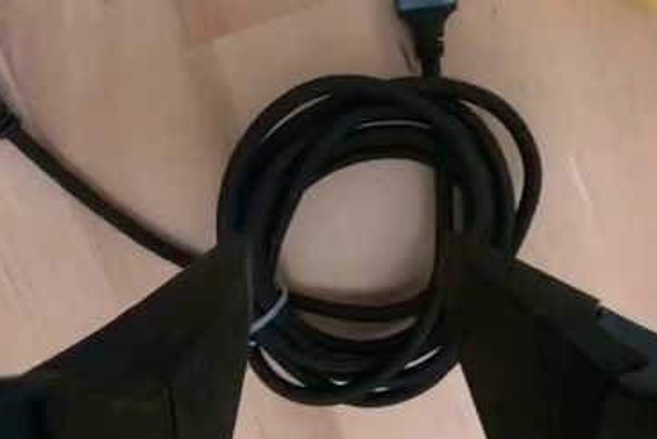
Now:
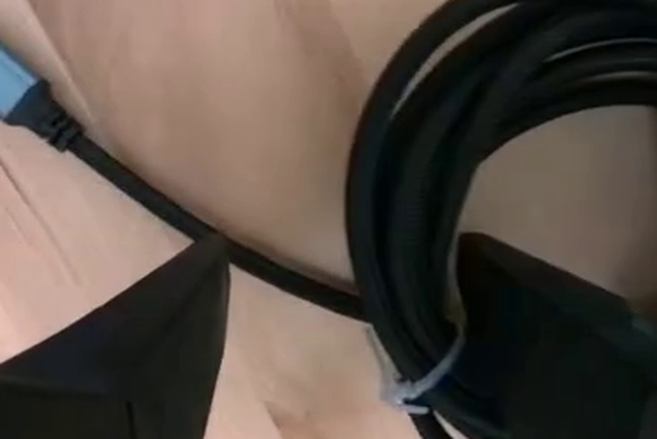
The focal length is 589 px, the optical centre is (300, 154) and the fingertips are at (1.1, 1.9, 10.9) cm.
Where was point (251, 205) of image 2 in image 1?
[148, 198]
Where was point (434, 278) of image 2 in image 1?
[270, 260]
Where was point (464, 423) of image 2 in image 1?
[281, 355]
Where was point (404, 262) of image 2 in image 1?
[253, 248]
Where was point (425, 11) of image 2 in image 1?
[284, 82]
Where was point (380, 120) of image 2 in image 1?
[246, 154]
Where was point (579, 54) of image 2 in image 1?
[376, 124]
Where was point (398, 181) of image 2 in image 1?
[253, 195]
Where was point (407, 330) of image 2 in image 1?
[248, 292]
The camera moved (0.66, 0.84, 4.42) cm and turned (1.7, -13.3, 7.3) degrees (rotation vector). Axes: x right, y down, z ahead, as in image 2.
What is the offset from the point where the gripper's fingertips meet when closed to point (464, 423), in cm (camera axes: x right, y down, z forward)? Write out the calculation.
Match in image 1: (281, 355)
Lens distortion: small
Without the rotation = (281, 355) rotated by (-1.7, 13.3, -7.3) degrees = (448, 372)
Parallax in y = 372 − 423 = -51 px
Pixels from centre = 372 − 154 = 218 px
Depth = (focal length × move down − pixels from centre × move ahead) / parallax = (589 × 0.84 − 218 × 4.42) / (-51) = (494.76 − 963.56) / (-51) = -468.8 / (-51) = 9.2 cm
Right of the camera = (x − centre x) × depth / focal length = (464 − 300) × 9.2 / 589 = 2.6 cm
Down from the camera = (y − centre y) × depth / focal length = (423 − 154) × 9.2 / 589 = 4.2 cm
Offset = (right, down, depth) − fingertips = (2.6, 4.2, 9.2) − (1.1, 1.9, 10.9) = (1.5, 2.3, -1.7) cm
Would the fingertips close on that exact spot? maybe
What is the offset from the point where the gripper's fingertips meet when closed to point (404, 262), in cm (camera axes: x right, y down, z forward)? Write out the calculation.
Match in image 1: (253, 248)
Lens distortion: small
Without the rotation = (253, 248) rotated by (-1.7, 13.3, -7.3) degrees = (404, 264)
Parallax in y = 264 − 262 = 2 px, too small to triangulate
Estimated depth ≈ 9.6 cm
Right of the camera = (x − centre x) × depth / focal length = (404 − 300) × 9.6 / 589 = 1.7 cm
Down from the camera = (y − centre y) × depth / focal length = (262 − 154) × 9.6 / 589 = 1.8 cm
Offset = (right, down, depth) − fingertips = (1.7, 1.8, 9.6) − (1.1, 1.9, 10.9) = (0.6, -0.1, -1.3) cm
Would the fingertips close on that exact spot? yes
